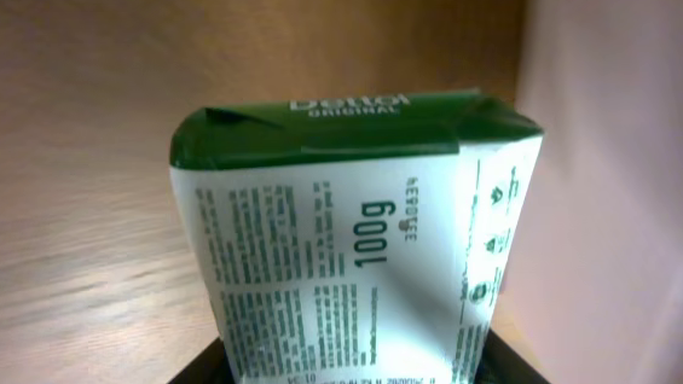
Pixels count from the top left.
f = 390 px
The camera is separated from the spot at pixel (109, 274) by 177mm.
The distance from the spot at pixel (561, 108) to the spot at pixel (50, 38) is 184mm.
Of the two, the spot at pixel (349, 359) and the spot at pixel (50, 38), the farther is the spot at pixel (50, 38).
